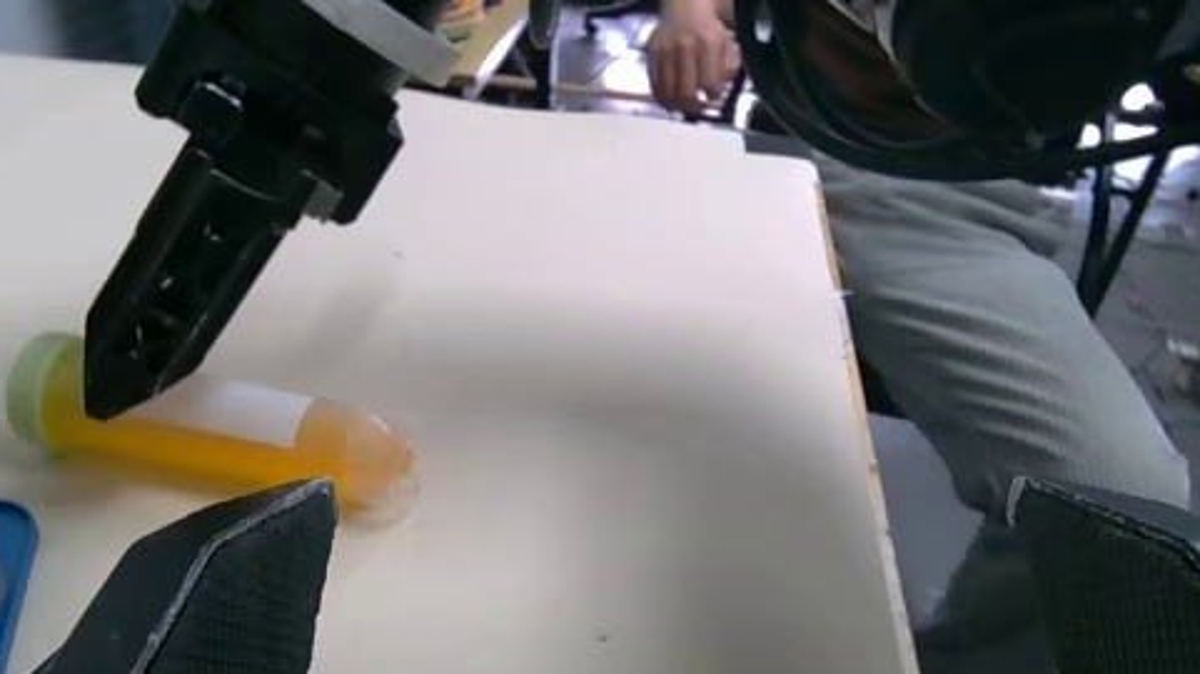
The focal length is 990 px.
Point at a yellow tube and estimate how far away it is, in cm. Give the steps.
Pixel: (250, 438)
Opposite edges: (10, 380), (411, 481)
Size in pixels = √((411 - 10)² + (481 - 380)²) = 414 px
Physical size ≈ 11.3 cm
Depth = focal length × physical size / size in pixels = 990 × 11.3 / 414 = 27.0 cm
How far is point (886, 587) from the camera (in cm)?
27.3
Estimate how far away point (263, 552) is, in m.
0.08
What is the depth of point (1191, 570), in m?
0.07
